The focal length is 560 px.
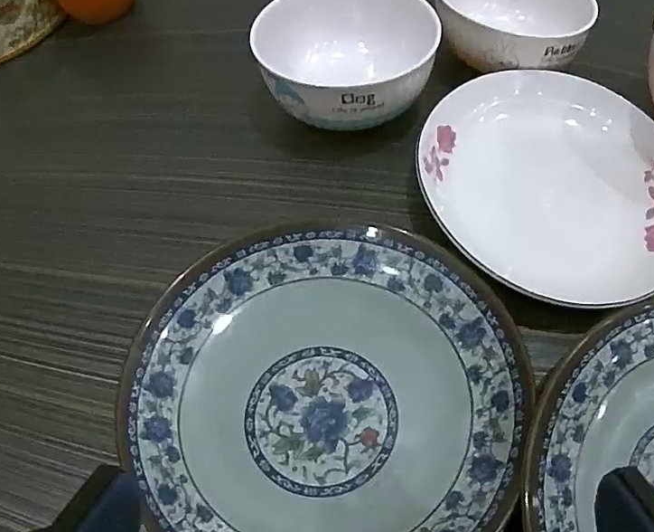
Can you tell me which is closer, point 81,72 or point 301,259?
point 301,259

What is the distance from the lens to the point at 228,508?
9.38 inches

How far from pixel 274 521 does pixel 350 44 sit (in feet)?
0.986

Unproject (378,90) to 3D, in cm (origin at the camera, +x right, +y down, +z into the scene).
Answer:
(2.7, -9.7, 29.7)

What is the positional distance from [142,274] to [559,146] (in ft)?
0.880

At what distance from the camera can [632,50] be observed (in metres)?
0.392

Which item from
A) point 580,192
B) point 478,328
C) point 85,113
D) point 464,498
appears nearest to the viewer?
point 464,498

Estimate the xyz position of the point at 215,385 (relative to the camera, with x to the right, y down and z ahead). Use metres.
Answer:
(-0.056, 0.059, 0.270)

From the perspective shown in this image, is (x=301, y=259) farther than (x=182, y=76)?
No

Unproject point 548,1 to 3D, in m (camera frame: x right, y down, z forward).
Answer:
(0.161, -0.201, 0.360)

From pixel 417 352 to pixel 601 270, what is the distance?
4.55 inches

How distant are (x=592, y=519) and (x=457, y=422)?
0.082 metres

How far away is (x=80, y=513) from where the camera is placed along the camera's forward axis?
8.4 cm

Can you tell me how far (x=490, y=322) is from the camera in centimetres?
26.1

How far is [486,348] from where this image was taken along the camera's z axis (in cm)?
25.9

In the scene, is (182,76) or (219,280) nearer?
(219,280)

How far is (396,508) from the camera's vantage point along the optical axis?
23.3 centimetres

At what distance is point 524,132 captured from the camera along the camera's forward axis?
1.094 ft

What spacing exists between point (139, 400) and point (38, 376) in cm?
7.7

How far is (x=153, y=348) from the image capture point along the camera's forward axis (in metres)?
0.272

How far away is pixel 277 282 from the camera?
0.956ft

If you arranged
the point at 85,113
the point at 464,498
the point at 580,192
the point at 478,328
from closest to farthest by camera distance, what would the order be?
the point at 464,498, the point at 478,328, the point at 580,192, the point at 85,113

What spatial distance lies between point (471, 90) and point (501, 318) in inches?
6.05
